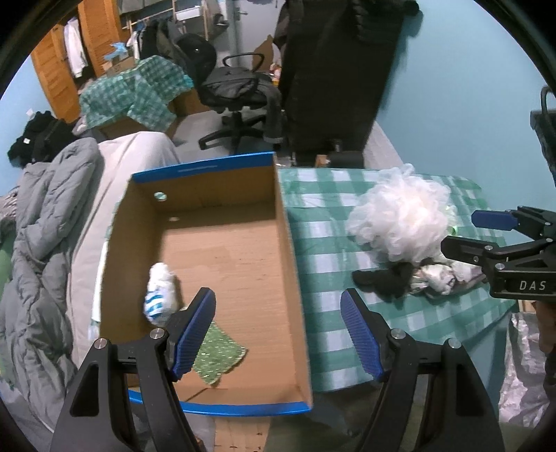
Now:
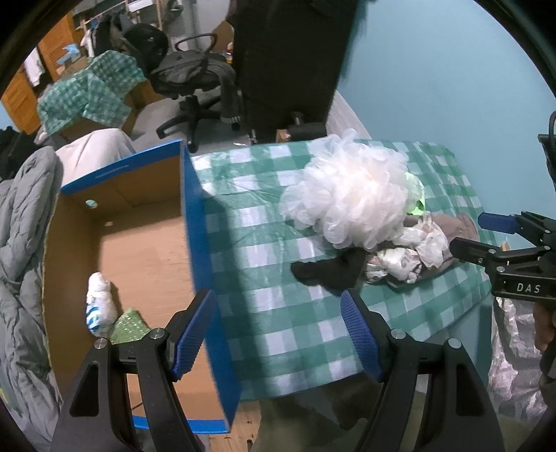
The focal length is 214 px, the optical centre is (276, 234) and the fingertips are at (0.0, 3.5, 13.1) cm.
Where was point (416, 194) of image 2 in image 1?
[452, 221]
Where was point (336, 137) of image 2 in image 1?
[398, 170]
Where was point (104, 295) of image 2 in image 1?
[168, 284]
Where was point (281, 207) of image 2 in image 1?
[345, 224]
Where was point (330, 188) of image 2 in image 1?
[395, 209]
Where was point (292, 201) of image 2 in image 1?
[356, 220]
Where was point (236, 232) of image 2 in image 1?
[306, 242]
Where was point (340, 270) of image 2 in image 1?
[393, 279]
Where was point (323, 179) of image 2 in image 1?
[390, 202]
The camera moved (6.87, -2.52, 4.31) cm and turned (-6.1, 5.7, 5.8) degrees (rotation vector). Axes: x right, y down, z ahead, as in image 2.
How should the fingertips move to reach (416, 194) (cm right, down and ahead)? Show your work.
In image 1: (452, 221)
Lens distortion: too large to triangulate
Depth ~ 23.2 cm
Right of the camera ~ 18.2 cm
Down from the camera ~ -5.2 cm
Offset = (right, down, depth) - fingertips = (18.2, -5.2, 23.2) - (0.0, 3.5, 13.1) = (18.2, -8.7, 10.1) cm
Is that point where the fingertips would close? no
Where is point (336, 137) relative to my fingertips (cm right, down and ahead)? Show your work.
In image 1: (398, 170)
Lens distortion: too large to triangulate
Depth ~ 22.9 cm
Right of the camera ~ 7.2 cm
Down from the camera ~ -11.5 cm
Offset = (right, down, depth) - fingertips = (7.2, -11.5, 22.9) - (0.0, 3.5, 13.1) = (7.2, -15.0, 9.8) cm
Is that point where the fingertips would close? no
